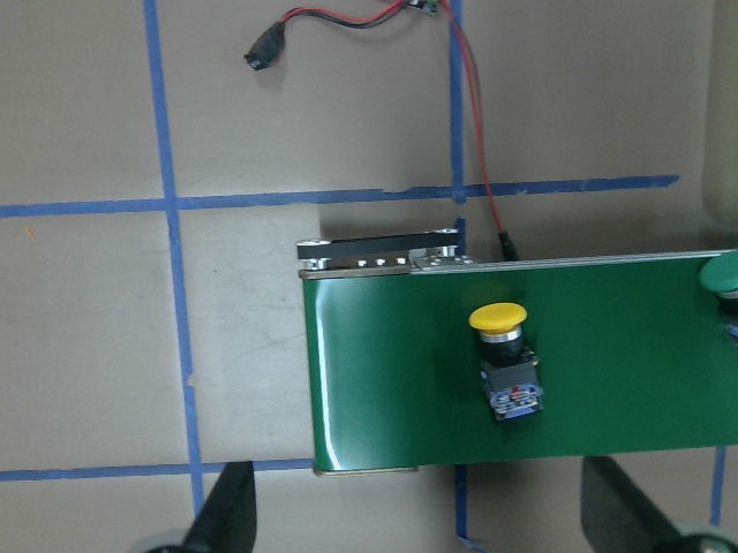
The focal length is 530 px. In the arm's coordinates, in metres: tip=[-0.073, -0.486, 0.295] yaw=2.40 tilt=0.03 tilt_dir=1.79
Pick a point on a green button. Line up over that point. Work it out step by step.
Green button: at (718, 275)
Spot straight below the gripper: (384, 317)
Offset right in the image ≈ 0.242 m
Offset up in the image ≈ 0.026 m
Image right, in the arm's axes = (cos(yaw), sin(yaw)) = (cos(2.40), sin(2.40)) = (-0.737, 0.675)
Image up, in the arm's axes = (-sin(yaw), cos(yaw)) = (-0.675, -0.737)
Move = offset right × image right + offset up × image up = 0.242 × (-0.737, 0.675) + 0.026 × (-0.675, -0.737) = (-0.196, 0.144) m
Goal = tip + move = (-0.073, -0.486) + (-0.196, 0.144) = (-0.269, -0.342) m
Length of the move = √((-0.196)² + 0.144²) = 0.243 m
Already lined up (within 0.02 m)? 0.243 ≥ 0.02, so no
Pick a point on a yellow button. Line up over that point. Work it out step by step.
Yellow button: at (496, 317)
Spot straight below the gripper: (384, 317)
Offset right in the image ≈ 0.079 m
Offset up in the image ≈ 0.002 m
Image right, in the arm's axes = (cos(yaw), sin(yaw)) = (cos(2.40), sin(2.40)) = (-0.737, 0.675)
Image up, in the arm's axes = (-sin(yaw), cos(yaw)) = (-0.675, -0.737)
Move = offset right × image right + offset up × image up = 0.079 × (-0.737, 0.675) + 0.002 × (-0.675, -0.737) = (-0.060, 0.052) m
Goal = tip + move = (-0.073, -0.486) + (-0.060, 0.052) = (-0.133, -0.434) m
Length of the move = √((-0.060)² + 0.052²) = 0.079 m
Already lined up (within 0.02 m)? 0.079 ≥ 0.02, so no
